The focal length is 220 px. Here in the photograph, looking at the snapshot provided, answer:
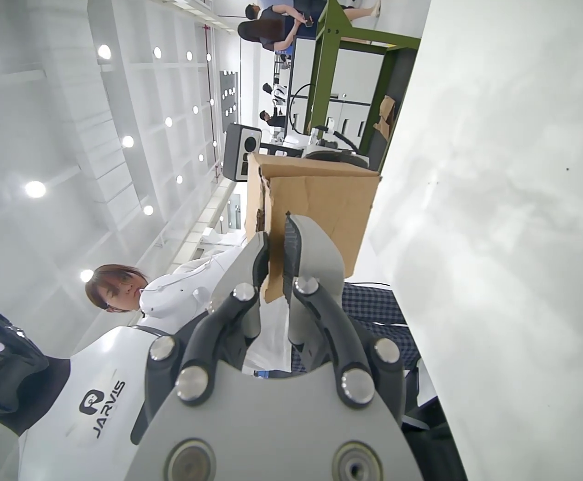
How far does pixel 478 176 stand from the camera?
0.282 meters

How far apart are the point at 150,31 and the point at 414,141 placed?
558.7cm

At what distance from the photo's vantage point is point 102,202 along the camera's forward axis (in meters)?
3.515

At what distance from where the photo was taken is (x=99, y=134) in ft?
10.700

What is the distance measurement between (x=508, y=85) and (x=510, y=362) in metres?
0.317

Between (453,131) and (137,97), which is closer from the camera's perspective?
(453,131)

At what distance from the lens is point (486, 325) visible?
10.49 inches

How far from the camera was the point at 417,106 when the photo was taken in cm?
41.0

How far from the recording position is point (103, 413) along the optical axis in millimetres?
275

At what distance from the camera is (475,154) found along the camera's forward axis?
28.6cm

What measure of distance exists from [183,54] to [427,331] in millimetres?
6541

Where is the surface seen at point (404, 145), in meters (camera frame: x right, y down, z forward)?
(0.236, -0.199, 0.453)

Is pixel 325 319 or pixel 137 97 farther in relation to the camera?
pixel 137 97

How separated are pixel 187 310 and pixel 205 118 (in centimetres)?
664.7

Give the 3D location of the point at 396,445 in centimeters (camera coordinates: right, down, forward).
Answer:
(2.4, 4.7, 4.8)

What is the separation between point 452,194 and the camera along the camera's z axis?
0.326m

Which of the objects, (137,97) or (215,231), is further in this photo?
(215,231)

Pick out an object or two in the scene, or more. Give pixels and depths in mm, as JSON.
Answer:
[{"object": "carton", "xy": [319, 201], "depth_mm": 147}]
